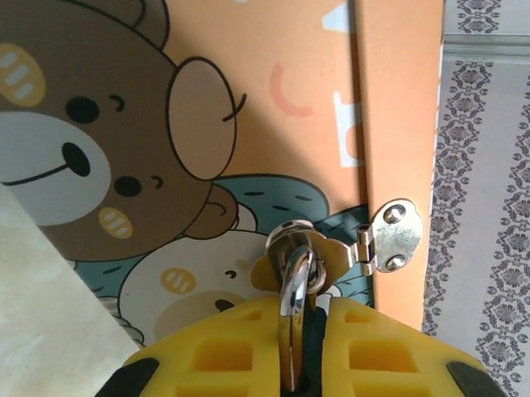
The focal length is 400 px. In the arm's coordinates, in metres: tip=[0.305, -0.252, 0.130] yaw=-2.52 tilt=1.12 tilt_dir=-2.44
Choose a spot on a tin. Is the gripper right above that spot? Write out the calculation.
Tin: at (284, 34)
Where the gripper would land: (13, 217)
Offset right in the picture ~ -0.011 m, ignoring height (the point only appears right of the landing spot because of the viewpoint)
Offset up in the picture ~ 0.064 m
Picture right, in the arm's axes = (cos(yaw), sin(yaw)) = (cos(-2.52), sin(-2.52)) = (-0.813, -0.582)
Picture up, in the arm's axes = (-sin(yaw), cos(yaw)) = (0.582, -0.813)
Move = offset right * picture right + offset up * picture up = -0.011 * (-0.813, -0.582) + 0.064 * (0.582, -0.813) = (0.046, -0.046) m
New position = tip + move = (0.305, -0.252) + (0.046, -0.046) = (0.351, -0.298) m
Length of the move = sqrt(0.046**2 + (-0.046)**2) = 0.065 m
Lined up (within 0.02 m)? 0.065 >= 0.02, so no
